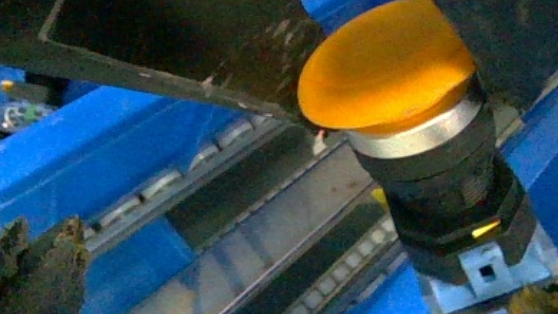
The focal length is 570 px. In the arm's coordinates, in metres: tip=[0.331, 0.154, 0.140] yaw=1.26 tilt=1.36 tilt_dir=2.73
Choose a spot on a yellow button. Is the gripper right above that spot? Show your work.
Yellow button: at (398, 66)
Spot straight below the gripper: (326, 238)
Error right in the image: about 0.009 m
Error up in the image: about 0.033 m
Image right, in the arm's axes = (cos(yaw), sin(yaw)) = (cos(1.26), sin(1.26)) = (0.306, 0.952)
Image up, in the arm's axes = (-sin(yaw), cos(yaw)) = (-0.952, 0.306)
Move = error right * image right + error up * image up = 0.009 * (0.306, 0.952) + 0.033 * (-0.952, 0.306) = (-0.029, 0.019) m
Goal = tip + move = (0.331, 0.154) + (-0.029, 0.019) = (0.302, 0.173) m
Distance to move = sqrt((-0.029)^2 + 0.019^2) = 0.035 m
Lined up (within 0.02 m)? 0.035 >= 0.02, so no
